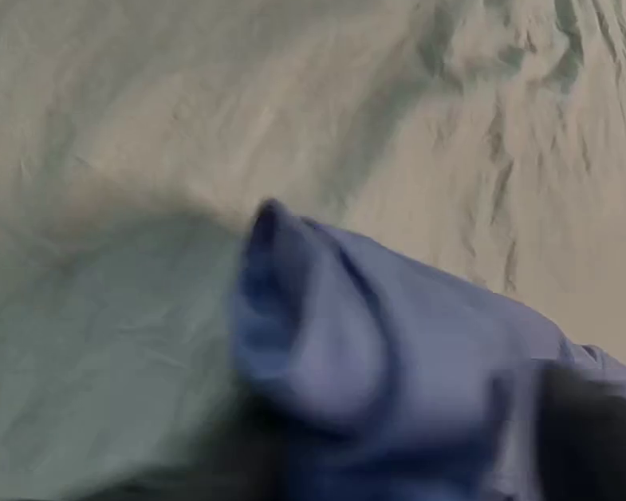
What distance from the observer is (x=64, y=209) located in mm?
92

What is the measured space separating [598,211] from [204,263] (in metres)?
0.242

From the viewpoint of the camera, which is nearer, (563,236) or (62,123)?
(62,123)

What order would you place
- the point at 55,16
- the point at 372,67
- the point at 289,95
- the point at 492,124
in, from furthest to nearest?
the point at 492,124 > the point at 372,67 > the point at 289,95 > the point at 55,16

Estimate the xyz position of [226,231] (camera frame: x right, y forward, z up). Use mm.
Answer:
(-21, 112, 4)

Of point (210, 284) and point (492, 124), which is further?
point (492, 124)

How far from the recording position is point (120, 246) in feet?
0.321

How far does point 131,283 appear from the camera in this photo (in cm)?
9.8

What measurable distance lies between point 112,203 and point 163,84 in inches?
1.28

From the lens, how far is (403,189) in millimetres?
148

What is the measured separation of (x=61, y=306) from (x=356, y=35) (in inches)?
4.91

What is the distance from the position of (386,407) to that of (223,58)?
0.096 meters

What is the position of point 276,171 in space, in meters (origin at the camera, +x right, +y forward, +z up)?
(-0.010, 0.123, 0.021)

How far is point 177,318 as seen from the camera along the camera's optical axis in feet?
0.336

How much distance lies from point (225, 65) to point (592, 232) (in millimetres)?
221

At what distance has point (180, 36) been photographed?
0.365 ft

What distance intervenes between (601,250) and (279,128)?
0.214 metres

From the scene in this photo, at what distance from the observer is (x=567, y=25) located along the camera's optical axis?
276mm

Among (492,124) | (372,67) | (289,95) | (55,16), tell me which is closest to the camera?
(55,16)

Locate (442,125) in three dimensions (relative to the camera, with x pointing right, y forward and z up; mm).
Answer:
(49, 165, 48)

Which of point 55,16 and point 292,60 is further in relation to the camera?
point 292,60

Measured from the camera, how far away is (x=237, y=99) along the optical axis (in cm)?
11.9

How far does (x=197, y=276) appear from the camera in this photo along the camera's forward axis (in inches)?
4.19
